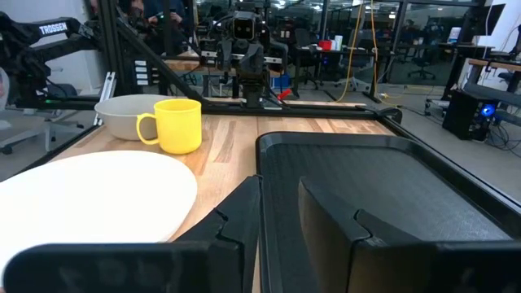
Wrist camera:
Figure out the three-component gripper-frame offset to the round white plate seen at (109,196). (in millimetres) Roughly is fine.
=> 224 mm to the left, 141 mm down, 228 mm forward
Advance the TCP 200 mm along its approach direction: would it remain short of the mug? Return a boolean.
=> true
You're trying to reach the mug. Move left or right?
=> left
